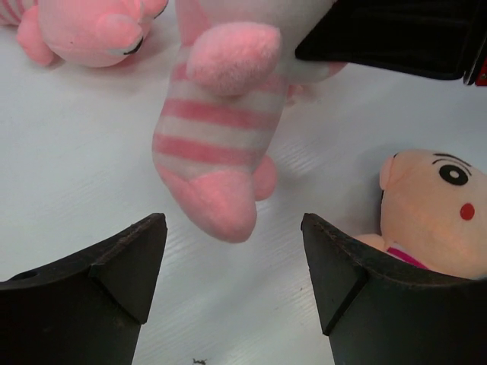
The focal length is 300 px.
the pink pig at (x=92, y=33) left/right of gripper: left
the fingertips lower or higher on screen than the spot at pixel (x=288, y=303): higher
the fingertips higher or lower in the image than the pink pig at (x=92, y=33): lower
